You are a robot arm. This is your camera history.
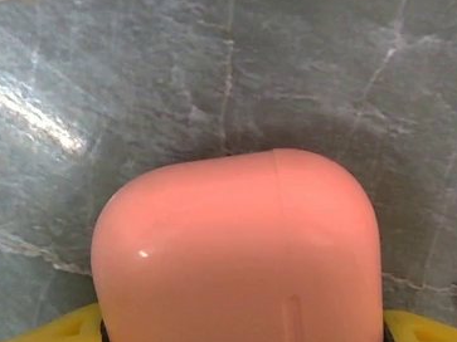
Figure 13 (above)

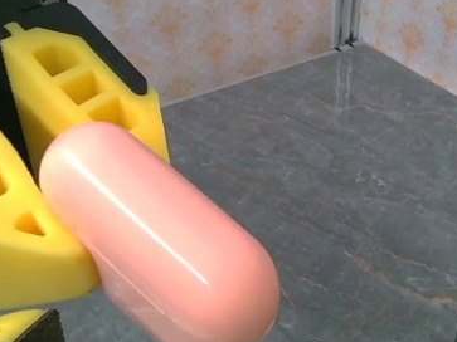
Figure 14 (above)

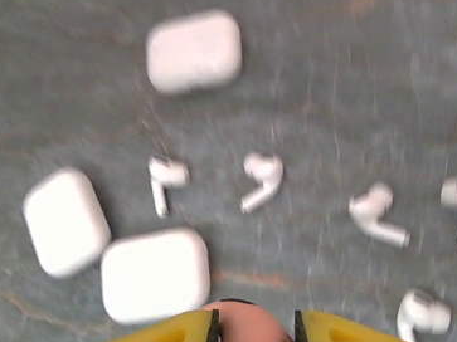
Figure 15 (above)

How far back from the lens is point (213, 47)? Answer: 0.288 m.
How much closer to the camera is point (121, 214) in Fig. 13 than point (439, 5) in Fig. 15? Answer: 0.193 m.
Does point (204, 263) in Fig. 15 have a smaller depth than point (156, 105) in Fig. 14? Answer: No.
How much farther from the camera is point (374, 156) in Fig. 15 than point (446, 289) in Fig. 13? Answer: 0.161 m.
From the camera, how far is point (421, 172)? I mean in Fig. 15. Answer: 0.244 m.
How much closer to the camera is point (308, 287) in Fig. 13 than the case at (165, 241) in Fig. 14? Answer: 0.024 m.
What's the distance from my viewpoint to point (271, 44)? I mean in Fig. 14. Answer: 0.859 m.
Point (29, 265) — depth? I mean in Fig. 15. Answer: 0.310 m.
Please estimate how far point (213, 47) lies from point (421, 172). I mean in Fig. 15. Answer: 0.137 m.
